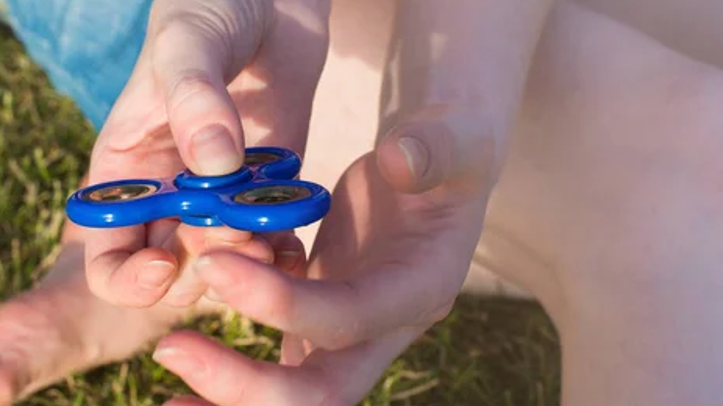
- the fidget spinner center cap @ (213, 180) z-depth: 0.465 m
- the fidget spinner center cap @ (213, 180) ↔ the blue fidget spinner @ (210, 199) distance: 0.007 m
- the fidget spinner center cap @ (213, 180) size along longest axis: 0.022 m
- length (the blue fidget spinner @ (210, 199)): 0.073 m
